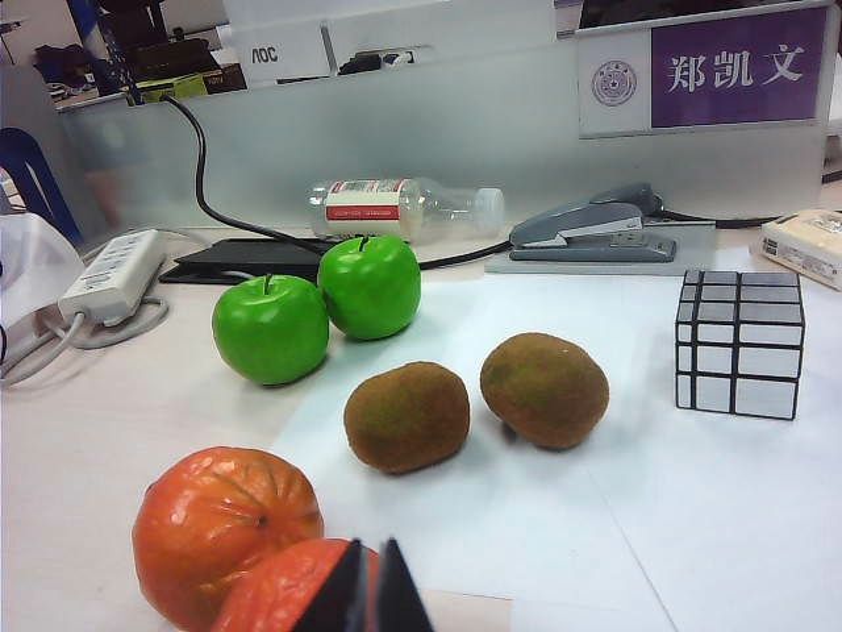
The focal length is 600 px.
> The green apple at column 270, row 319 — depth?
About 0.401 meters.
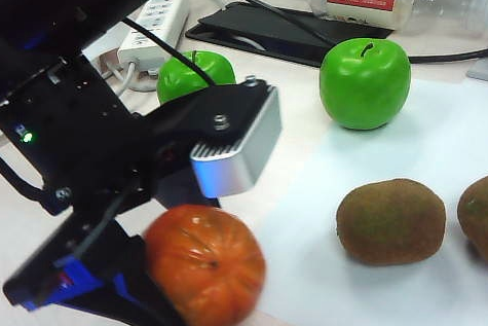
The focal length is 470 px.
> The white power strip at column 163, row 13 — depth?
About 0.632 meters.
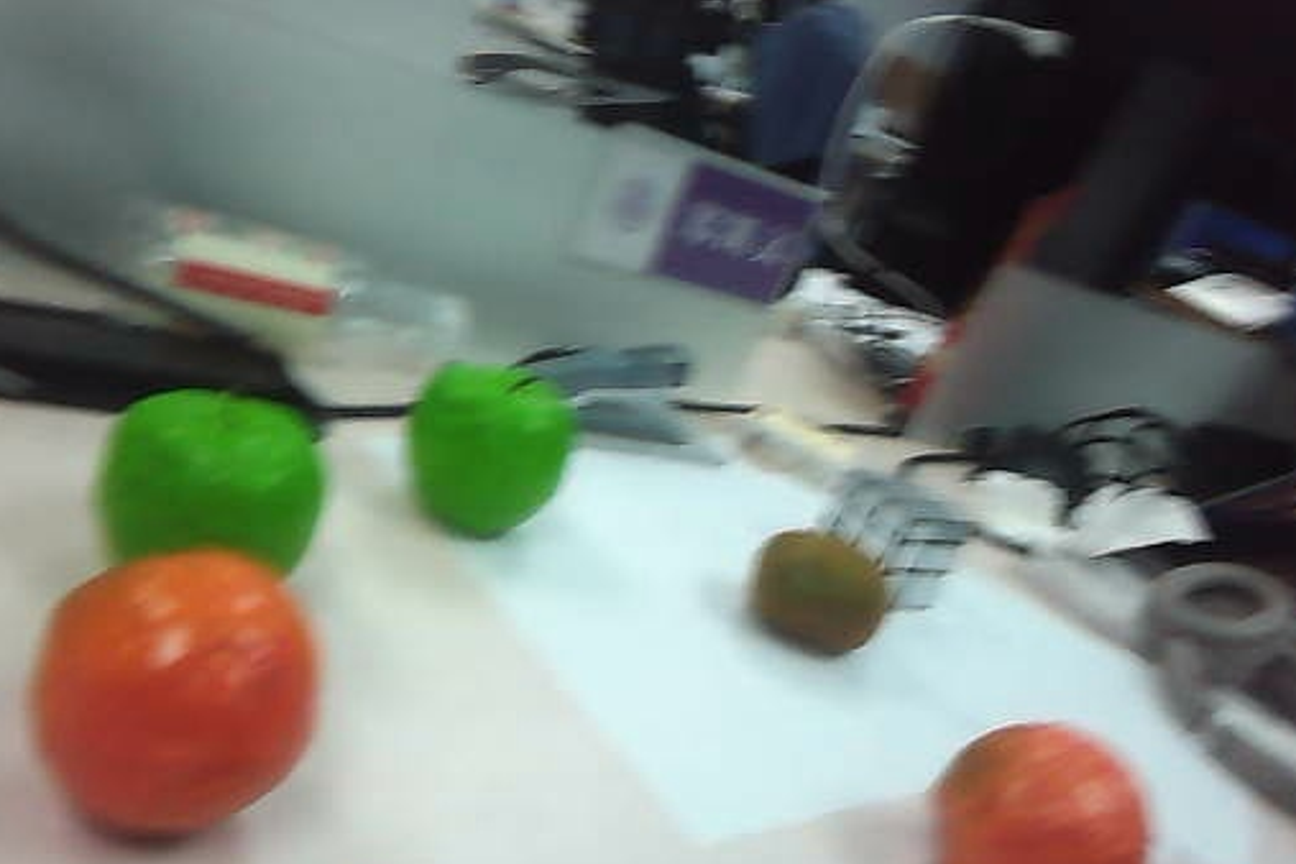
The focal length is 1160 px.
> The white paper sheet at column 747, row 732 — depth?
About 0.497 meters.
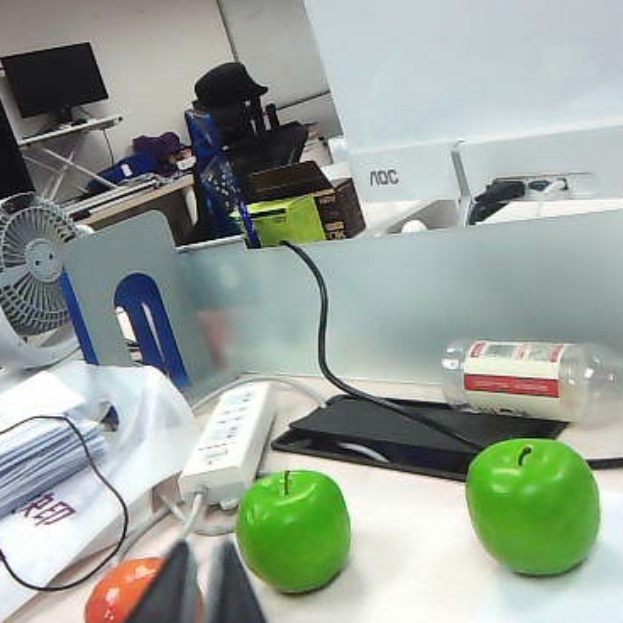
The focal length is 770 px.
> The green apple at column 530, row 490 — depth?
About 0.455 meters.
